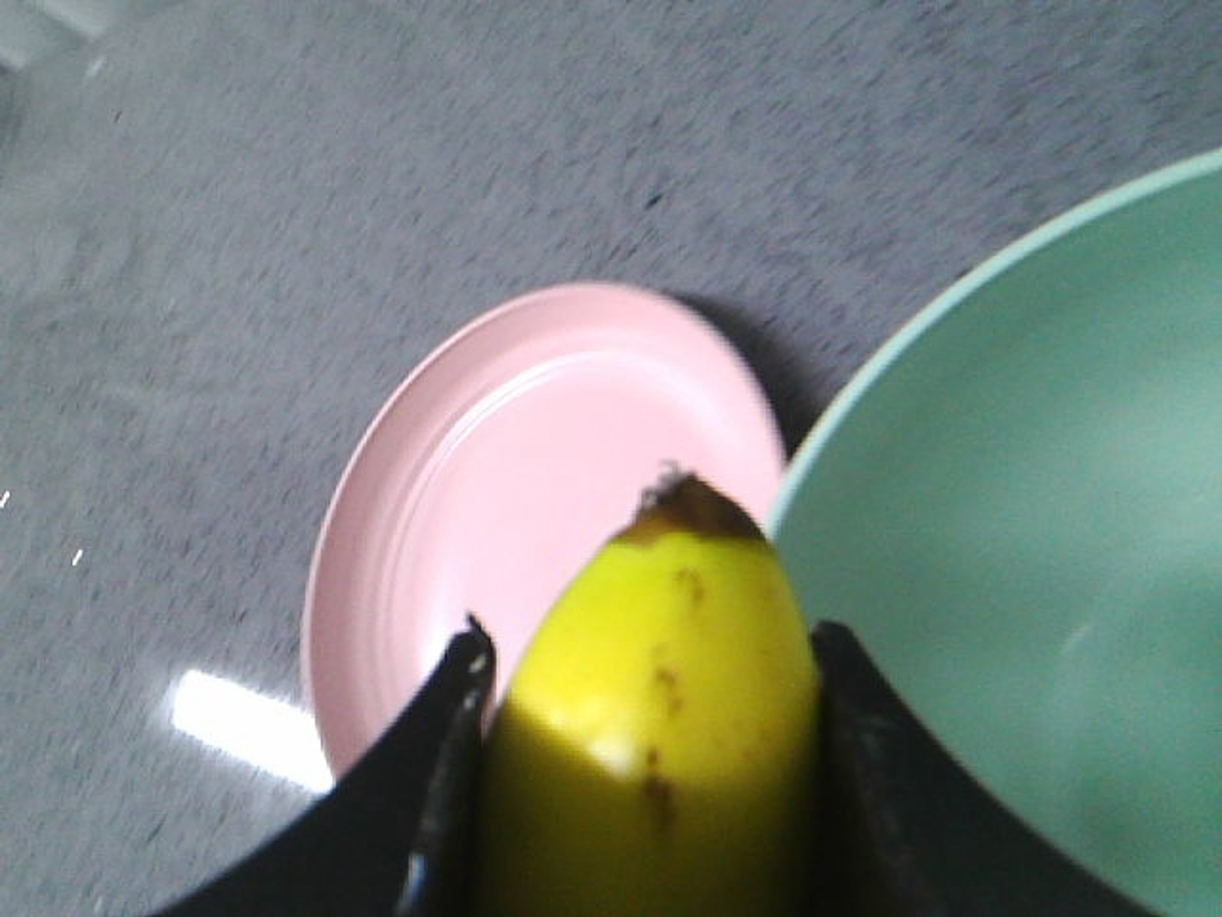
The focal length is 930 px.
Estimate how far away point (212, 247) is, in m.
0.549
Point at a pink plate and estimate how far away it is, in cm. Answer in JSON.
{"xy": [516, 449], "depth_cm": 35.2}
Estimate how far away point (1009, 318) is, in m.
0.183
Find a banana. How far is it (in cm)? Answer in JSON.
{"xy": [646, 784], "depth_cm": 8.0}
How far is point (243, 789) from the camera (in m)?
0.381
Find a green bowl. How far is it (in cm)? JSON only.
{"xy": [999, 505], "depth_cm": 21.1}
